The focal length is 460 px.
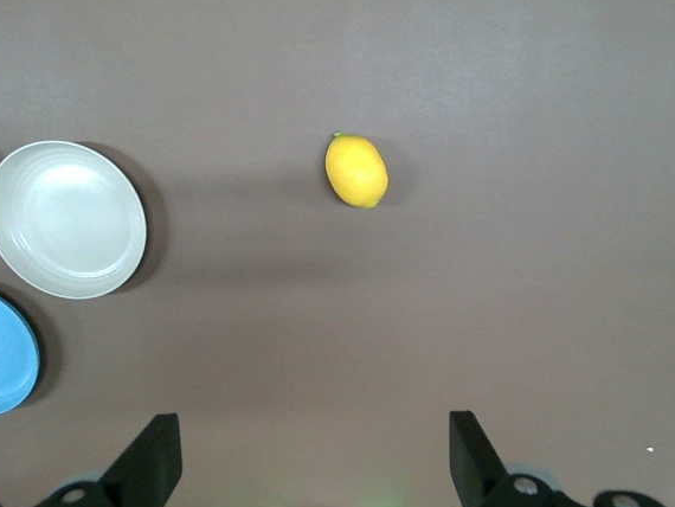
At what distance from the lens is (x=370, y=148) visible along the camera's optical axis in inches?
19.76

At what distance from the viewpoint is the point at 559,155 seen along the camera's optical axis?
0.534 metres

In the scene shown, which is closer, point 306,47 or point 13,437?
point 306,47

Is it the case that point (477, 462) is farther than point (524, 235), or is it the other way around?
point (524, 235)

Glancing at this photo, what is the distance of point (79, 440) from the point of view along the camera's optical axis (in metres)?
0.673

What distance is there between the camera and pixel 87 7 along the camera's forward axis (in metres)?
0.518

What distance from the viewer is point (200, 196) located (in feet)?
1.865

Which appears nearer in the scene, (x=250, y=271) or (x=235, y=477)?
(x=250, y=271)

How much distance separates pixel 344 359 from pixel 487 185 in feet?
0.955

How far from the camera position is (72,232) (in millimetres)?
582

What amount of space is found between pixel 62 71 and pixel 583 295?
0.692 metres

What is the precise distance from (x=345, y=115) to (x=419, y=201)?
0.446 feet

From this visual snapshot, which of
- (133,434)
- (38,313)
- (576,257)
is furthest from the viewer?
(133,434)

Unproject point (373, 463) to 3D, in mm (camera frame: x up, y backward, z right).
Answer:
(-303, -658, 52)

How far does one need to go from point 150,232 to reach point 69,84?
195 mm

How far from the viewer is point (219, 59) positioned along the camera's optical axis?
0.525m

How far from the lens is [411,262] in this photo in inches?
22.75

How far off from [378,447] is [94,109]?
0.576m

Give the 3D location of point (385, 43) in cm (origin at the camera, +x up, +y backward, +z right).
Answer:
(23.6, -51.1, 5.4)

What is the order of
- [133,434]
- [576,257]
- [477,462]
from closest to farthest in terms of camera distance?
1. [477,462]
2. [576,257]
3. [133,434]

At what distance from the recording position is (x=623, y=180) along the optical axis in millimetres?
538

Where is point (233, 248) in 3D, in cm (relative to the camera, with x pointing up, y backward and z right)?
(0.7, -58.4, -13.1)

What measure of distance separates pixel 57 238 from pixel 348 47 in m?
0.431
